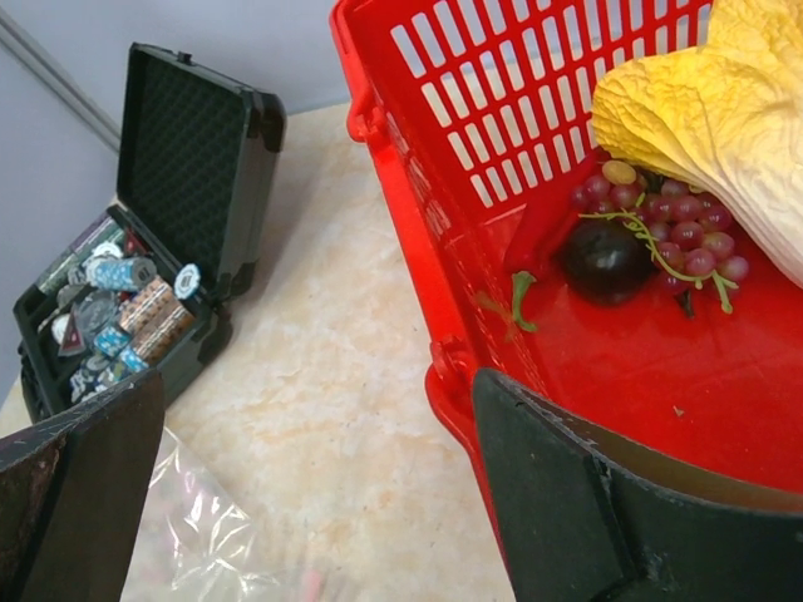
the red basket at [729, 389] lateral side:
right
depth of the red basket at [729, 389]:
13.8 inches
